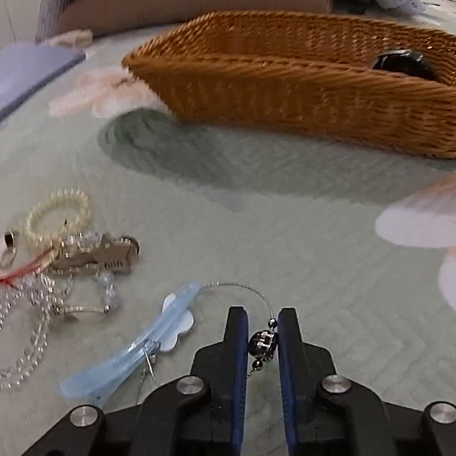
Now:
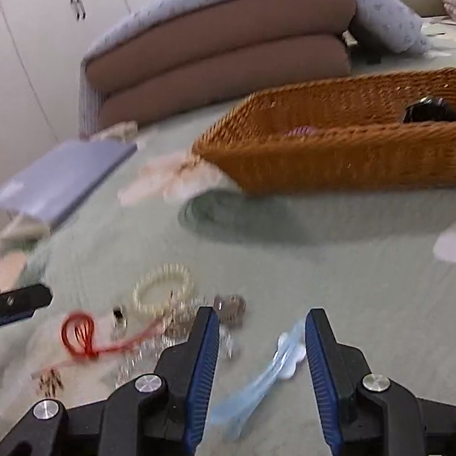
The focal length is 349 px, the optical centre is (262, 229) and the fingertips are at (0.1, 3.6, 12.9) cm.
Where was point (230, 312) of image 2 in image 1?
[118, 256]
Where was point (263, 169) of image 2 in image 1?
[197, 92]
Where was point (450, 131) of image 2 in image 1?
[425, 90]
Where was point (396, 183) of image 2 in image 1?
[347, 136]
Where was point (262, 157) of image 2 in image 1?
[197, 76]
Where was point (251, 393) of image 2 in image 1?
[122, 362]
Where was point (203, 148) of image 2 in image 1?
[136, 58]
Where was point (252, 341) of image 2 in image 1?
[138, 295]
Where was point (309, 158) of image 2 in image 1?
[250, 87]
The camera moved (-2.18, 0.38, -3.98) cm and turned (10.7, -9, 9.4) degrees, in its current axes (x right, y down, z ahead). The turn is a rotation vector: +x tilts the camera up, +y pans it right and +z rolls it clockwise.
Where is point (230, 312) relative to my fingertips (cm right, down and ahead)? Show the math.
In image 1: (118, 256)
Lens distortion: too large to triangulate
Depth by eye ≈ 21.1 cm
Right of the camera = (x - centre x) · depth / focal length = (230 - 262) · 21.1 / 349 = -1.9 cm
Down from the camera = (y - centre y) · depth / focal length = (312 - 229) · 21.1 / 349 = 5.0 cm
From the fingertips = (right, down, depth) - fingertips = (-1.9, 5.0, 21.1) - (0.1, 3.6, 12.9) = (-2.0, 1.4, 8.2) cm
Between the fingers? no
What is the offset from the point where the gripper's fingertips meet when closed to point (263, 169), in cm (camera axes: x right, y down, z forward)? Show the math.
In image 1: (197, 92)
Lens distortion: too large to triangulate
Depth by eye ≈ 29.7 cm
Right of the camera = (x - centre x) · depth / focal length = (263 - 262) · 29.7 / 349 = 0.1 cm
Down from the camera = (y - centre y) · depth / focal length = (169 - 229) · 29.7 / 349 = -5.1 cm
From the fingertips = (right, down, depth) - fingertips = (0.1, -5.1, 29.7) - (0.1, 3.6, 12.9) = (0.0, -8.7, 16.8) cm
Between the fingers? no
